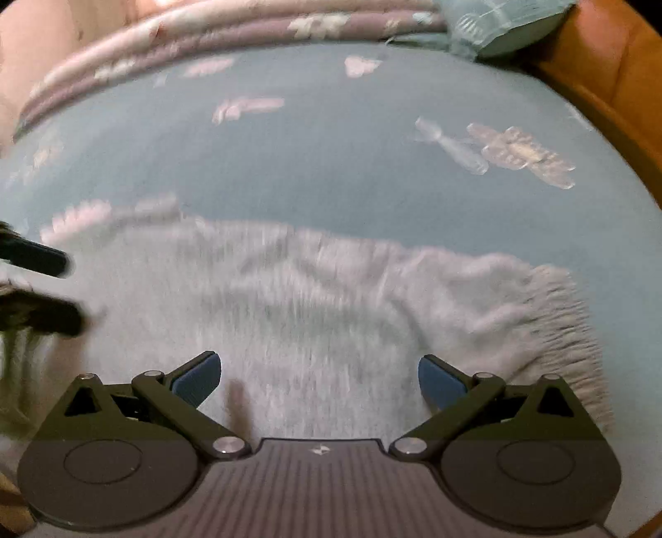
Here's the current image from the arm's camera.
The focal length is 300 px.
**How far away from the viewer does pixel x=414, y=406 sit?
(A) 0.09 meters
(B) 0.14 meters
(C) 0.22 meters
(D) 0.06 meters**
B

**How far away from the viewer does pixel x=111, y=352 sit?
(A) 0.43 meters
(B) 0.17 meters
(C) 0.27 meters**
B

**How far away from the viewer does pixel x=531, y=406 sit?
(A) 0.12 meters
(B) 0.06 meters**
B

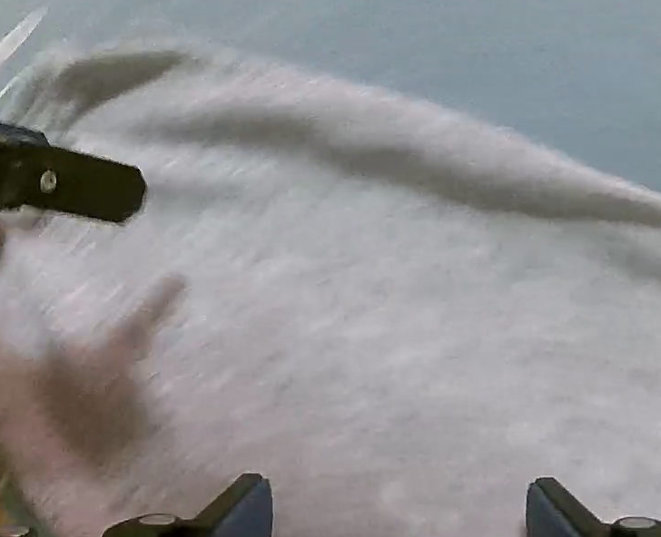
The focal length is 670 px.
**How far away from the viewer does pixel x=615, y=258 sit?
(A) 0.20 meters
(B) 0.13 meters
(C) 0.31 meters
(D) 0.09 meters**
A

**How far away from the viewer does pixel x=350, y=483 sit?
(A) 1.94 meters
(B) 0.41 meters
(C) 0.89 meters
(D) 0.19 meters**
D

**How far away from the viewer does pixel x=215, y=421 sit?
(A) 0.33 meters
(B) 0.21 meters**
B

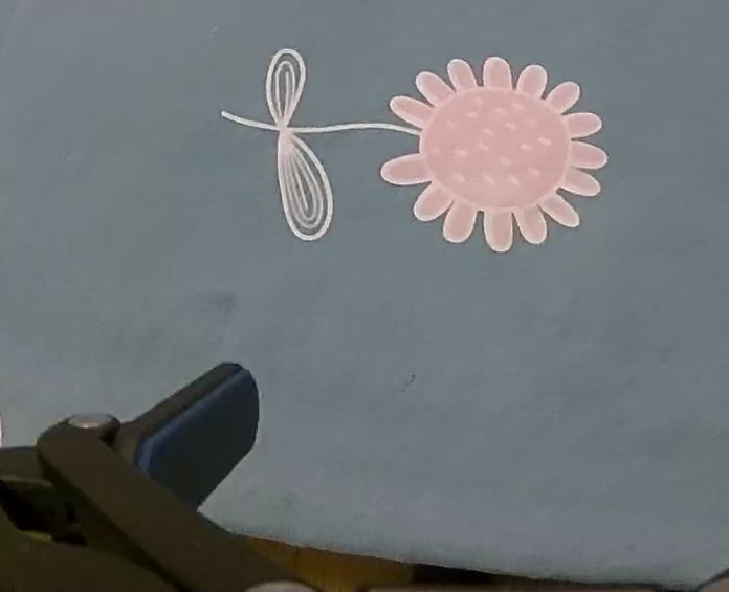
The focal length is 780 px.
**How far away from the viewer does pixel x=436, y=146 sit?
(A) 0.26 meters
(B) 0.51 meters**
B

**How far away from the viewer does pixel x=726, y=39 sit?
(A) 0.51 meters
(B) 0.12 meters
(C) 0.06 meters
(D) 0.25 meters**
A

**How far away from the viewer does pixel x=297, y=372 sit?
(A) 0.93 meters
(B) 0.26 meters
(C) 0.49 meters**
C

